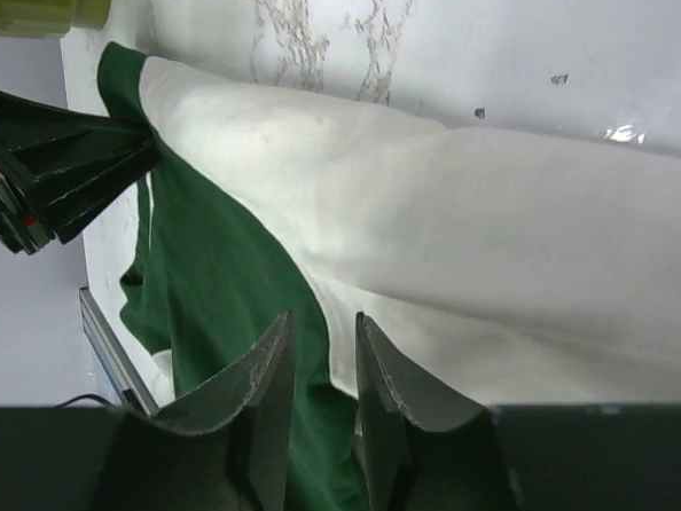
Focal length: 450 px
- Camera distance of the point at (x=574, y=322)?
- 11.4 cm.
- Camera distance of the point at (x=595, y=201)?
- 10.6 cm.
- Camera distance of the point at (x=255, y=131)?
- 16.6 cm.
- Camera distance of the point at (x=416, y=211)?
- 13.6 cm.
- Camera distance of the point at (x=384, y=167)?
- 13.9 cm.
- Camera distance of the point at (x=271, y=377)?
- 9.2 cm.
